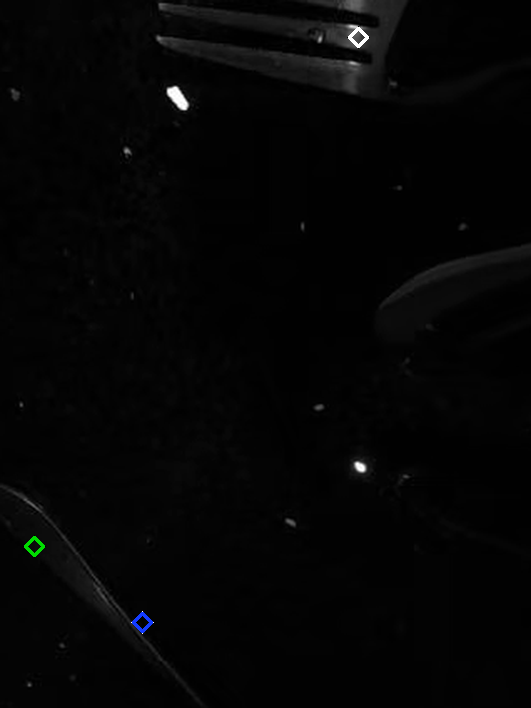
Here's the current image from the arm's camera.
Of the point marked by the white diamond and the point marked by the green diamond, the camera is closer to the point marked by the white diamond.
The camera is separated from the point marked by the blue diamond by 8.7 inches.
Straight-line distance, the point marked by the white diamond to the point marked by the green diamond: 7.2 inches.
